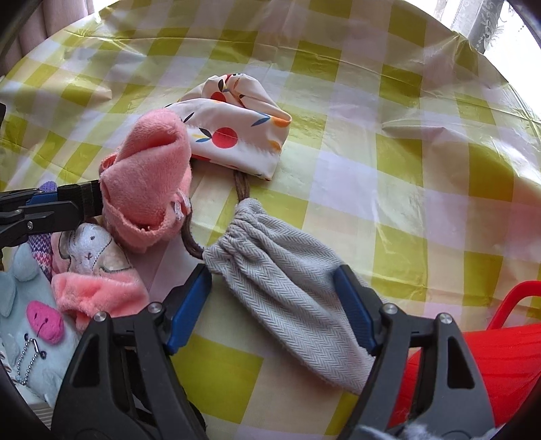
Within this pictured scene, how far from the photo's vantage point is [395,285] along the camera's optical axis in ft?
0.411

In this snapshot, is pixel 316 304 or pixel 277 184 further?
pixel 277 184

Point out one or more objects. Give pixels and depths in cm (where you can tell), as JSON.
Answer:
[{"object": "pale blue plush toy", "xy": [30, 338]}, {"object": "red plastic basket", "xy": [490, 366]}, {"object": "yellow-white tablecloth", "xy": [406, 169], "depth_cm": 17.5}, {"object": "grey herringbone drawstring pouch", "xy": [287, 298], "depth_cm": 10.2}, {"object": "pink embroidered cloth", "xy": [98, 281]}, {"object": "white fruit-print cloth", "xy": [237, 135], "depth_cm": 14.0}]

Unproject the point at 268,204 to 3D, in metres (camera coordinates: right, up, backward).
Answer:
(-0.004, 0.004, -0.147)

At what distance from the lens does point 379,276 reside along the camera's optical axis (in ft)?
0.421

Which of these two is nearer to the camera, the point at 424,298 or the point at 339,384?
the point at 339,384

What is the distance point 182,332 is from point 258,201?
101 millimetres

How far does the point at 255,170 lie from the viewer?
14.5 cm

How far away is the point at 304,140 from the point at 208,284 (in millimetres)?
142

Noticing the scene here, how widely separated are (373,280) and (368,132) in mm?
150

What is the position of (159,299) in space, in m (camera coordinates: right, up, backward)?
(-0.073, -0.057, -0.110)

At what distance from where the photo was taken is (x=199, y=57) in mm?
213

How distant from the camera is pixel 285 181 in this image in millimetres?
158

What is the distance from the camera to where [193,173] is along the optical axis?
15.5 centimetres

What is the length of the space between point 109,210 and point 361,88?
27.0 centimetres

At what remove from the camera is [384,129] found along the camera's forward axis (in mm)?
197

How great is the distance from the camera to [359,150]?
7.14 inches

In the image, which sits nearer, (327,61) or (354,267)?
(354,267)
